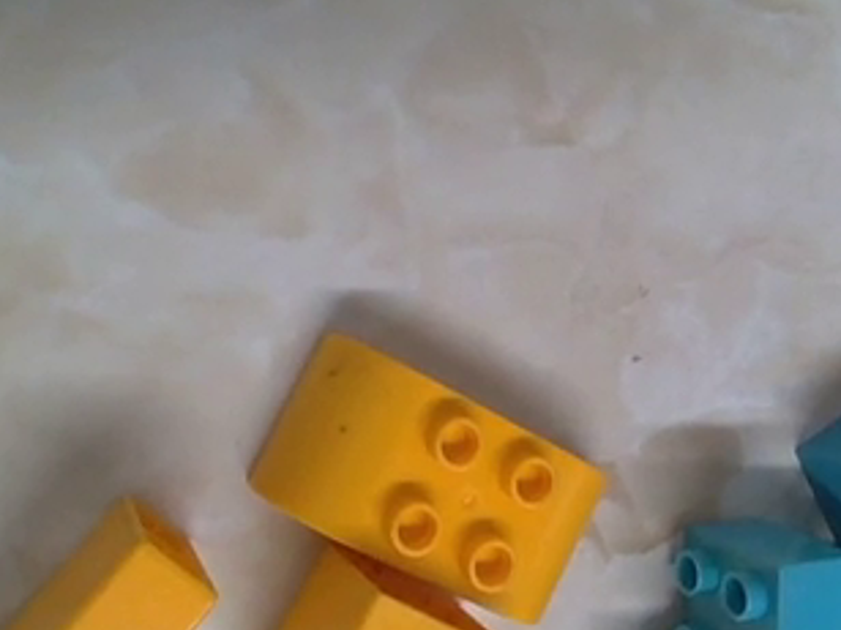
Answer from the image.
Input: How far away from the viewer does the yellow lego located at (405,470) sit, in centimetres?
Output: 18.3
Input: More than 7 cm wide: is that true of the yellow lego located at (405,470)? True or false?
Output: false
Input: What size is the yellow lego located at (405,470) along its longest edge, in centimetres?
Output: 5.9
